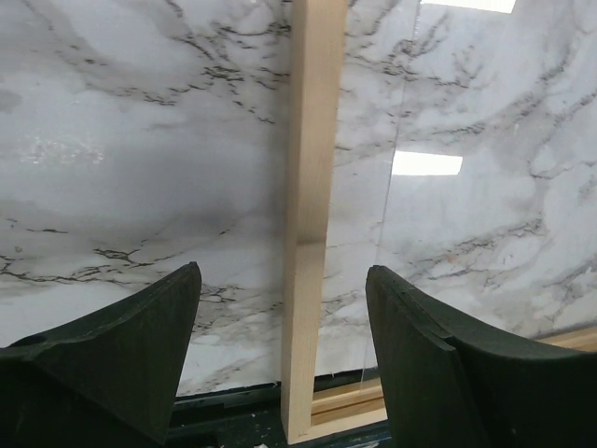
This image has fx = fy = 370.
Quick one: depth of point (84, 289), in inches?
approximately 6.6 in
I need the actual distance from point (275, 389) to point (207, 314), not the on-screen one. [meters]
approximately 0.084 m
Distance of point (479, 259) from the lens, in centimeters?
approximately 24.0 cm
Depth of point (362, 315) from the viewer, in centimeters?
approximately 23.0 cm
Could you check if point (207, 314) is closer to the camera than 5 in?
nope
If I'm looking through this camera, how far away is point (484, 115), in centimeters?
approximately 18.7 cm
